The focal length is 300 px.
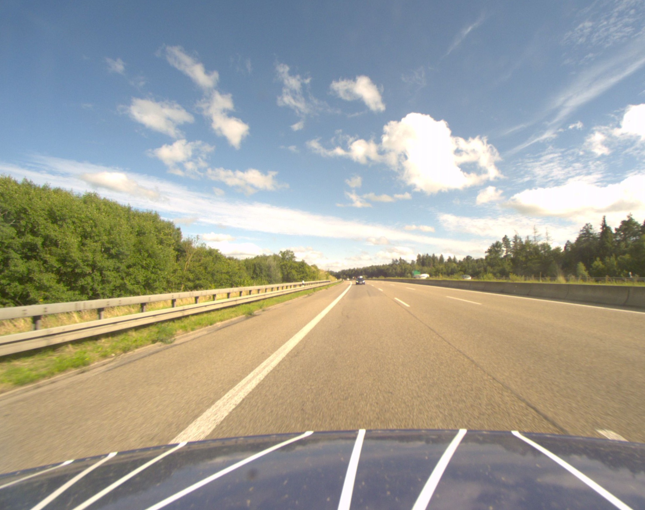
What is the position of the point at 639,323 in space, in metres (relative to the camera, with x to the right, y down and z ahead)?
(9.34, 1.97, 7.39)

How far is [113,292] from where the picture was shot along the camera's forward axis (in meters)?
26.2

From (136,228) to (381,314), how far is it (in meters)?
27.4

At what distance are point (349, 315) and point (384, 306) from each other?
3.57 metres

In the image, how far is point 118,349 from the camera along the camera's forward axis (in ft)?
23.8

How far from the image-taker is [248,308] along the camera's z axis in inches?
590

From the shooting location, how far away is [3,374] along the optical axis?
216 inches

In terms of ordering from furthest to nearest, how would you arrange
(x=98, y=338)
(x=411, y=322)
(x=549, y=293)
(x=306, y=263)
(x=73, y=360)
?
(x=306, y=263) → (x=549, y=293) → (x=411, y=322) → (x=98, y=338) → (x=73, y=360)

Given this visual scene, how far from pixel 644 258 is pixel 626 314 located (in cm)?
9246

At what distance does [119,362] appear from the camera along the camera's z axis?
667cm

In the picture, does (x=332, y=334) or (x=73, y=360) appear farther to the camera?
(x=332, y=334)

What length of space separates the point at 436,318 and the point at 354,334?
3743 mm

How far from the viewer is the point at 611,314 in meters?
9.07

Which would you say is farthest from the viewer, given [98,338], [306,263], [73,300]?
[306,263]

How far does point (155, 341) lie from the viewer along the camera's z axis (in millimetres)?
8117

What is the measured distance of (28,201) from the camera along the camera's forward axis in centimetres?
2401

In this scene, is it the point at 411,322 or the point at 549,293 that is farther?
the point at 549,293

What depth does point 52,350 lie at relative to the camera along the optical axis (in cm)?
601

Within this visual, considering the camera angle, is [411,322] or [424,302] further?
[424,302]

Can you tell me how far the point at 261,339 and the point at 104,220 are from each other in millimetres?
24438

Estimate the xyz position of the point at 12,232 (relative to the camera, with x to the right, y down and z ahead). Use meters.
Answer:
(-20.26, -1.31, 23.25)

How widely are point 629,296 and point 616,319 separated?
3.62 meters

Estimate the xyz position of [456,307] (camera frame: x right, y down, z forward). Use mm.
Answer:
(6411, 2486, 13205)
